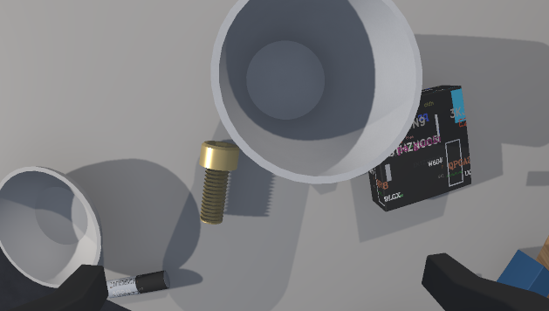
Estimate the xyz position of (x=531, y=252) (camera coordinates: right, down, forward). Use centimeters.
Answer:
(26.2, 9.6, 28.9)

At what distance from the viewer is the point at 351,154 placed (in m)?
0.152

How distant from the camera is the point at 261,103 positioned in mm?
232

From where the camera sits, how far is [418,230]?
0.267 meters

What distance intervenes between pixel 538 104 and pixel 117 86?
348 mm

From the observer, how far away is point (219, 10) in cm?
22.2

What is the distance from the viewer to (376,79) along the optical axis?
0.542 ft

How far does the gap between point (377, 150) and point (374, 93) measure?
0.039 metres

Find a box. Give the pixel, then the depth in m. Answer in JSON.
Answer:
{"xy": [427, 153], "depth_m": 0.226}

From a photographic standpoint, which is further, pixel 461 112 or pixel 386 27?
pixel 461 112

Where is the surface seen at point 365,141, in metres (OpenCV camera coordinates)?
(0.040, -0.006, 0.154)

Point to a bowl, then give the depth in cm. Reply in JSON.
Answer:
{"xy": [45, 224], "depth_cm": 23.2}

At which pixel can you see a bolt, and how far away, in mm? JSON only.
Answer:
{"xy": [216, 177], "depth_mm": 224}

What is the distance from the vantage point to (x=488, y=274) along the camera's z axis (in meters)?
0.287

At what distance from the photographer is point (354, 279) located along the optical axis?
269 mm

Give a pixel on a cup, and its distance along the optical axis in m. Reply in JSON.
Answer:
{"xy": [316, 75], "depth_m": 0.232}

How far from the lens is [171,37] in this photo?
0.222 metres

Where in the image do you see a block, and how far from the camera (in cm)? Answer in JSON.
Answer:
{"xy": [528, 274], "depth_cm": 25.8}

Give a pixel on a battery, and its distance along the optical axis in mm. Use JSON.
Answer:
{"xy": [138, 284], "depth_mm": 238}

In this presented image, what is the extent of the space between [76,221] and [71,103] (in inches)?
3.45

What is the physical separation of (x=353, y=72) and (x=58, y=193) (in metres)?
0.218
